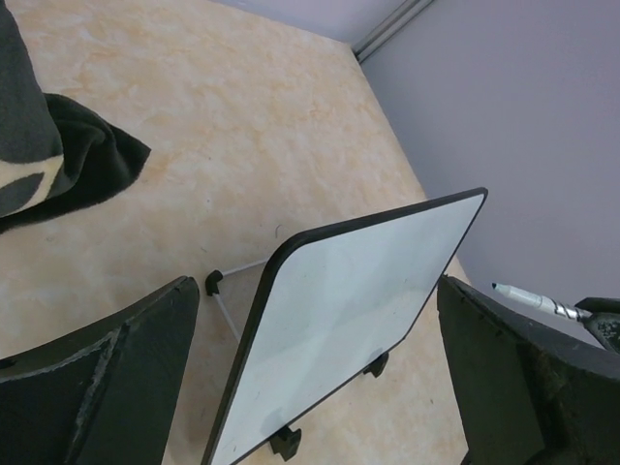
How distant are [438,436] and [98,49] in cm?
58.8

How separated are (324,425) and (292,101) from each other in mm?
437

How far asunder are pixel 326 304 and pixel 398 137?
69.3 centimetres

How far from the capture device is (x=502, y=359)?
0.312 feet

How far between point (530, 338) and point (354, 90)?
0.747 metres

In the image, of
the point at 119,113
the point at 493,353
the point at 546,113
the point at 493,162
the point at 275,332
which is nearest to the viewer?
the point at 493,353

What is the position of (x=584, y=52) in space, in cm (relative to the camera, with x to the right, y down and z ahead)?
(44.7, -29.3, 66.7)

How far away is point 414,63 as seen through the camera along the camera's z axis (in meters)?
0.846

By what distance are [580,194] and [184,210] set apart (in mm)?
659

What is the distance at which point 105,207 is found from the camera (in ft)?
1.146

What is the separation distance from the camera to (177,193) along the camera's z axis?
40.5 cm

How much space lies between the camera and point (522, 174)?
2.476 ft

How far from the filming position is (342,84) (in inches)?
29.62

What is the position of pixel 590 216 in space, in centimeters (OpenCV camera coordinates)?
(47.8, -2.7, 70.0)

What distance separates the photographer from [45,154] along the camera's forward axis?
28.0 cm

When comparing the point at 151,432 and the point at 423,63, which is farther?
the point at 423,63

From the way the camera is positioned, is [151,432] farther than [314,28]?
No

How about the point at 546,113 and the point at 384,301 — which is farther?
the point at 546,113

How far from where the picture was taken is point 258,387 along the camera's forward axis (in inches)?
10.43

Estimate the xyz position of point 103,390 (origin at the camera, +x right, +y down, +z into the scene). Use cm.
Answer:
(-4.2, 3.2, 8.5)

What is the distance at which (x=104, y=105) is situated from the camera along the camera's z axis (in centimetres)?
39.1

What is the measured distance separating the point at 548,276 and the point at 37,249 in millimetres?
785

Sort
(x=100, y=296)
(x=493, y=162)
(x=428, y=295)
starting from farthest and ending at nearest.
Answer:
(x=493, y=162)
(x=428, y=295)
(x=100, y=296)
